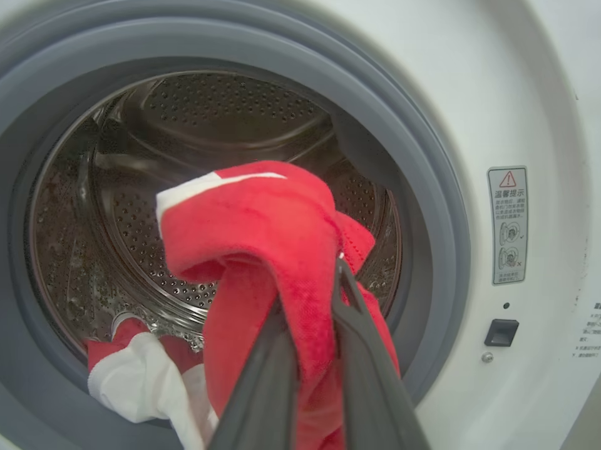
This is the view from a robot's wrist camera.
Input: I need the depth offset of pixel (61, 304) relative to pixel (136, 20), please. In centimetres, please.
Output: Approx. 13.1 cm
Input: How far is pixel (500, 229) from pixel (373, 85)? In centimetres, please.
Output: Approx. 12.3 cm
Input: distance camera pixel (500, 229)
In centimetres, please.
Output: Approx. 19.0 cm
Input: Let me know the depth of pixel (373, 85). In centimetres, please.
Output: Approx. 15.7 cm
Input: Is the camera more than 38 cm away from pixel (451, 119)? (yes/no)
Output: No
